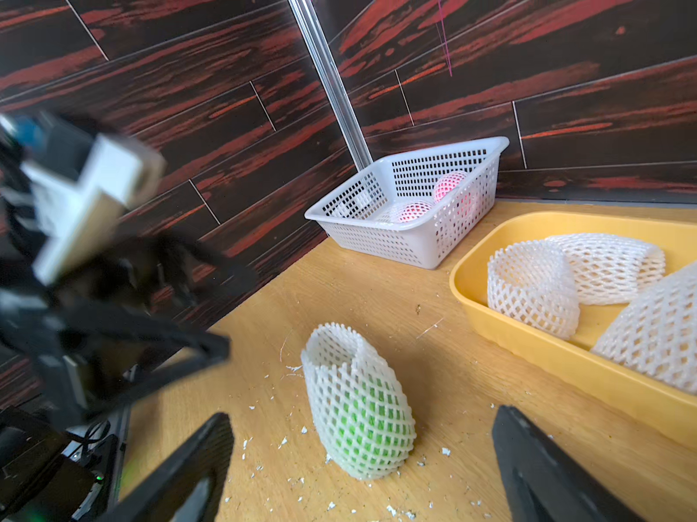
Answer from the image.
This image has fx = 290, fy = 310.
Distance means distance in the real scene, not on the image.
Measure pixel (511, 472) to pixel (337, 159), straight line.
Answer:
83.3 centimetres
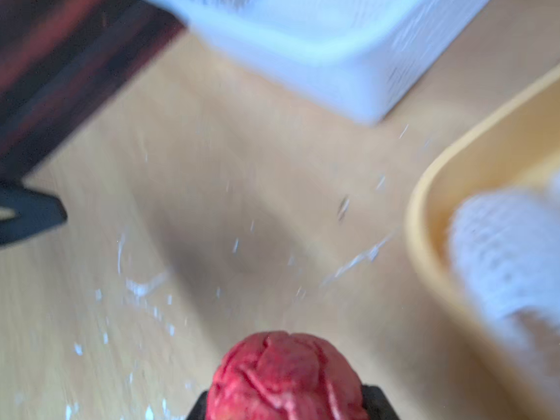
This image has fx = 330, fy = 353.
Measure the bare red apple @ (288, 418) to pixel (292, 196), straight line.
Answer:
21.6 centimetres
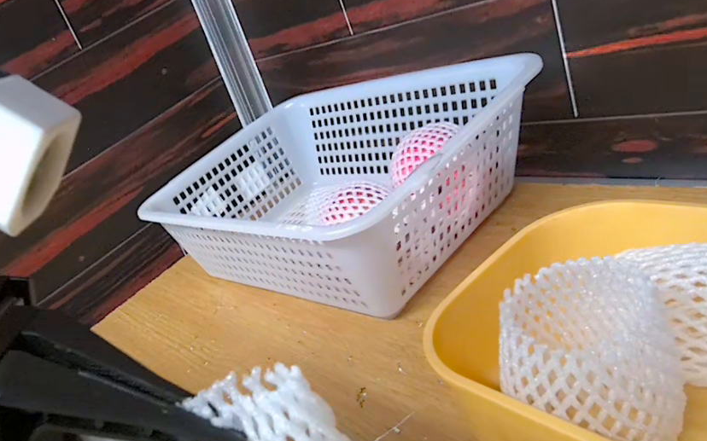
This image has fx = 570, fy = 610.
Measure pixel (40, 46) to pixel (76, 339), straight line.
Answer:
64.3 centimetres
